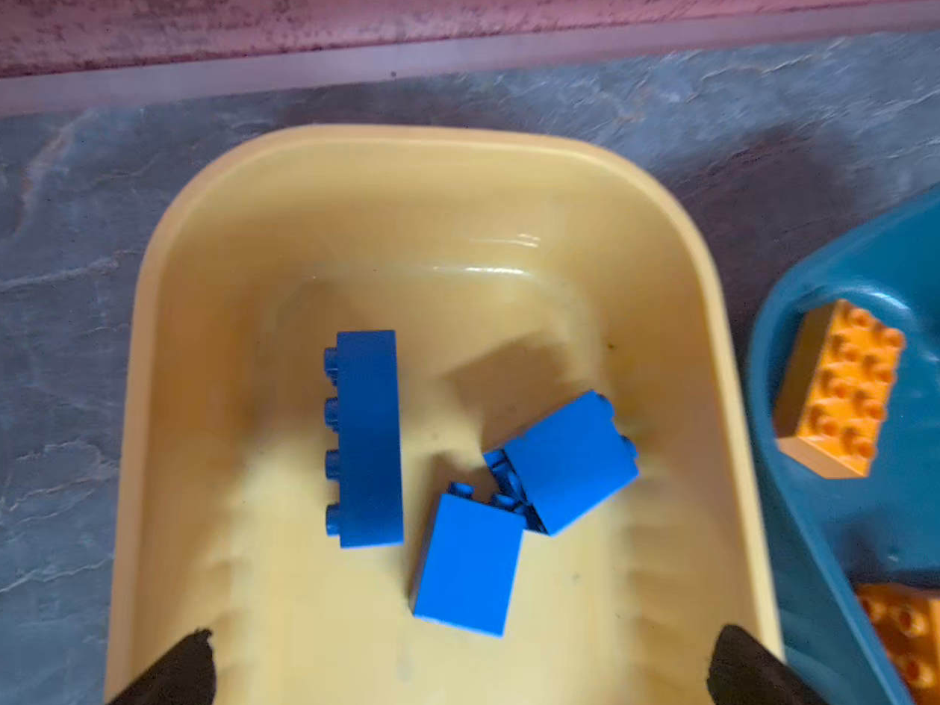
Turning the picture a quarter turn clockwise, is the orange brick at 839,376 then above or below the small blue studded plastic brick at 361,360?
below
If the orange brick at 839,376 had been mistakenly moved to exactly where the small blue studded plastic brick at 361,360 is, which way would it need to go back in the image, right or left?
right
